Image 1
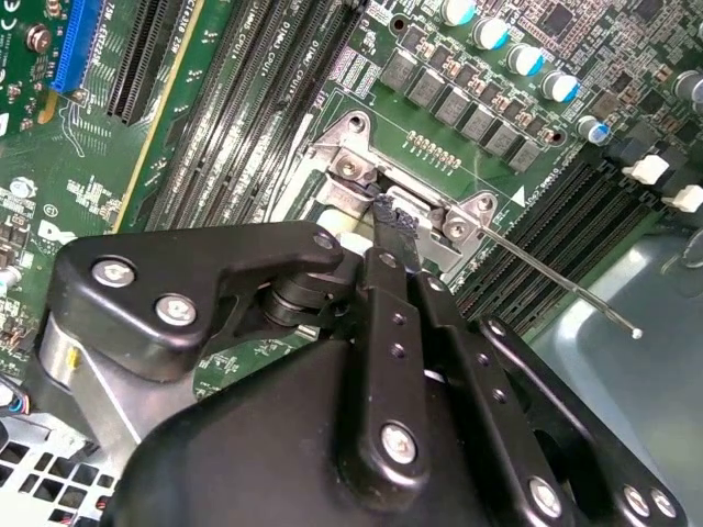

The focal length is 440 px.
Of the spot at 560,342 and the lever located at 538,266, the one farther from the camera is the spot at 560,342.
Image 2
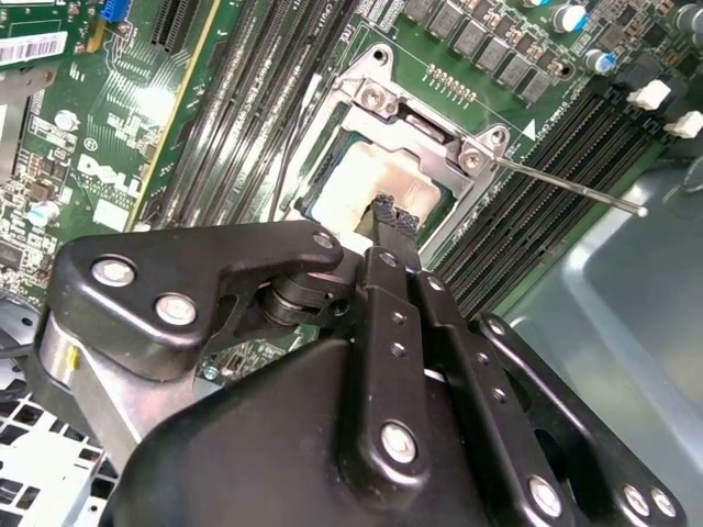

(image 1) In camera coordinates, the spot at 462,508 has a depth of 6.6 cm.
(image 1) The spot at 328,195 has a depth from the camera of 15.3 cm.
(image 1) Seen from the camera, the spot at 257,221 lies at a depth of 16.4 cm.
